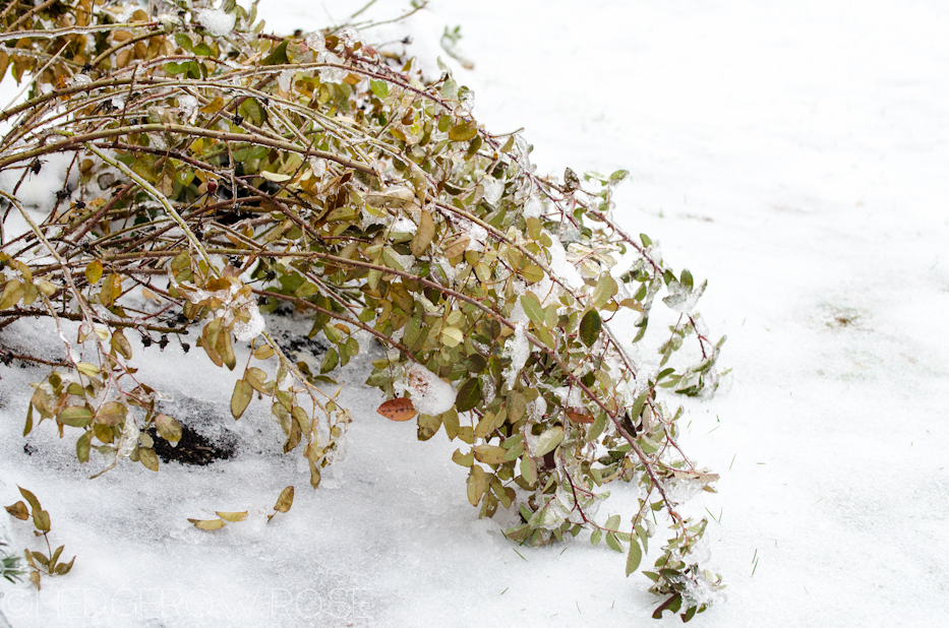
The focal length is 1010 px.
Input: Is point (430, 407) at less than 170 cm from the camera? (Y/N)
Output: Y
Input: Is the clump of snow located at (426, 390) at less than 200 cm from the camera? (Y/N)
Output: Y
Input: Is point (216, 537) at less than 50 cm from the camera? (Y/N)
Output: N
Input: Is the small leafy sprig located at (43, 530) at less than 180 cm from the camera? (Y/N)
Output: Y
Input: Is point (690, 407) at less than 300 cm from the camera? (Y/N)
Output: Y
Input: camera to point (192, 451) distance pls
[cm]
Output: 104.0
